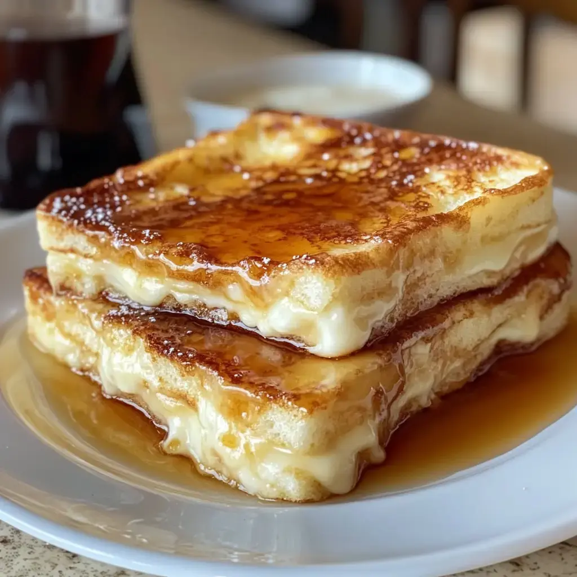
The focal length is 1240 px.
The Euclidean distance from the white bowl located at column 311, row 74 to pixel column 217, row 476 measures 33.2cm.
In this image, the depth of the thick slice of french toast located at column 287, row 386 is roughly 29.8cm.
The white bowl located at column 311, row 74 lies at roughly 60.3cm from the camera.
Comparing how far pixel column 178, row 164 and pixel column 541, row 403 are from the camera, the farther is pixel column 178, row 164.
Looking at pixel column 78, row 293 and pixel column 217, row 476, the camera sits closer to pixel column 217, row 476.
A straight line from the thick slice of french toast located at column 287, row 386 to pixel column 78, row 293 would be 8.9cm long.
